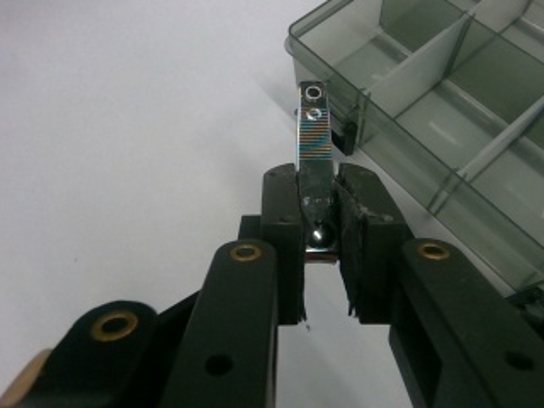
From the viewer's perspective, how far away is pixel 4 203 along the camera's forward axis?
0.20 m

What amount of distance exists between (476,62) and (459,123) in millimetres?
29

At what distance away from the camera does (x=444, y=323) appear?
55 millimetres

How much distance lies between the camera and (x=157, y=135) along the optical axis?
8.01 inches

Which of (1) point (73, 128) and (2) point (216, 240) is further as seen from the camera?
(1) point (73, 128)

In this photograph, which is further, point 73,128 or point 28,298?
point 73,128

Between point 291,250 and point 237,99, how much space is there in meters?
0.14

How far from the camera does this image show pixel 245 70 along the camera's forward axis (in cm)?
21.2

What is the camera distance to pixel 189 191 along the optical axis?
0.616 ft

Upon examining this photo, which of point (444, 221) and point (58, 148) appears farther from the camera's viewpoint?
point (58, 148)

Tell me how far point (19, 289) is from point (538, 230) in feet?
0.79

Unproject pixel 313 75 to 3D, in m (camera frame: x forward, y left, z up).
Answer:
(0.162, -0.019, 0.057)

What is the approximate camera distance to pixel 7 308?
0.585ft

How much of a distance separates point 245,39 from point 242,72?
2.4cm

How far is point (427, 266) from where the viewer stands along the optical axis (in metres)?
0.07

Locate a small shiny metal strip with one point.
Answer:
[313, 128]

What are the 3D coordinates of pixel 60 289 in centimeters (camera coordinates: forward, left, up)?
(17.8, 9.9, -4.0)

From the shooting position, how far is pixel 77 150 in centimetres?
20.7
